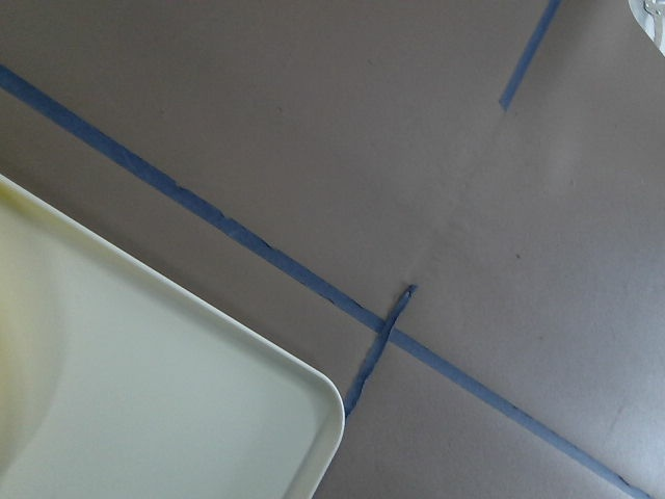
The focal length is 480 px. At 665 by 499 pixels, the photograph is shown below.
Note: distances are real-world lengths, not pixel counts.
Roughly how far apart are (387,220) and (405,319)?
0.231 ft

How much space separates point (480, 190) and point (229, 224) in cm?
19.9

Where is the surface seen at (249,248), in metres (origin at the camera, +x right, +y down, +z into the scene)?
(-0.050, -0.002, 0.292)

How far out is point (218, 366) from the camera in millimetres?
279

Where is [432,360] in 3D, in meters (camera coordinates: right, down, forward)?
(0.072, 0.078, 0.348)

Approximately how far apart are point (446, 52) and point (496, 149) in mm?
84

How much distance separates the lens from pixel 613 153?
0.45m

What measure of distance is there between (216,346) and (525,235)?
26.1 cm

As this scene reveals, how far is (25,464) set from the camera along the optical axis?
0.23 m

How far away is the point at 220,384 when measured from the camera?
0.28 meters

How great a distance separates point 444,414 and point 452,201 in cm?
15.7

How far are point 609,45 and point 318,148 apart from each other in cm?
32.9

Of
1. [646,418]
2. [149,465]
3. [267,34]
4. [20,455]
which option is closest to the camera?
[20,455]

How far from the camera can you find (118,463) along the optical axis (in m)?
0.25

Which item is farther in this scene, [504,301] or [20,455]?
[504,301]

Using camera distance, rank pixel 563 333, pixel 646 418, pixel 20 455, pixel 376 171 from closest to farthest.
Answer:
1. pixel 20 455
2. pixel 376 171
3. pixel 563 333
4. pixel 646 418

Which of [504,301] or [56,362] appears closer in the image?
[56,362]

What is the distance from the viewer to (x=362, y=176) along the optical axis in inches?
12.96

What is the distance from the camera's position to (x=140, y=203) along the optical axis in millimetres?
266

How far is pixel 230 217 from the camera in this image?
0.29 m

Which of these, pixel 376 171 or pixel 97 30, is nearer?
pixel 97 30

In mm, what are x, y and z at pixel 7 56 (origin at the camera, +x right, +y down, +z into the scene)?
(-164, -99, 242)

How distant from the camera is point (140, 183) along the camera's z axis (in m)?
0.27
